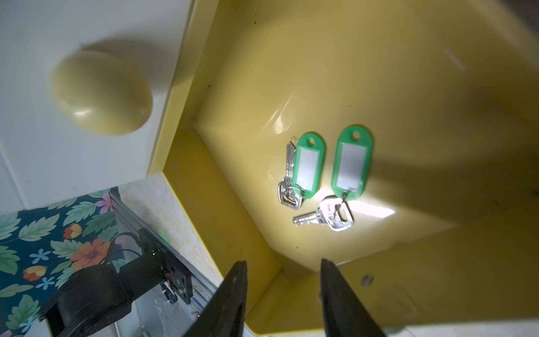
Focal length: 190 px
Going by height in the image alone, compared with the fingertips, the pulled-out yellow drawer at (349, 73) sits higher.
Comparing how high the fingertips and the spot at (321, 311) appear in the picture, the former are higher.
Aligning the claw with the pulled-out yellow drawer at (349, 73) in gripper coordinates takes 4.3 cm right and 8.3 cm up.
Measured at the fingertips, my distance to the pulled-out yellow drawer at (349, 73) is 11.3 cm.
